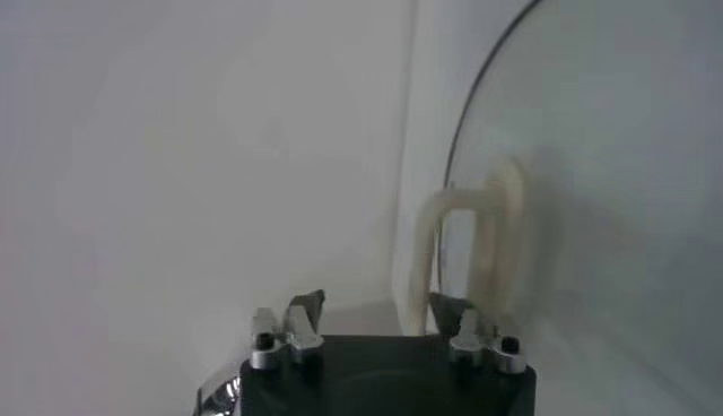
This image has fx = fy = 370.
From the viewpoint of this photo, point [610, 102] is 0.145 metres away.
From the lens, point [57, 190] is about 0.461 metres away.
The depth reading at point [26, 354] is 0.531 metres.
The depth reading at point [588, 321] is 0.158 metres.
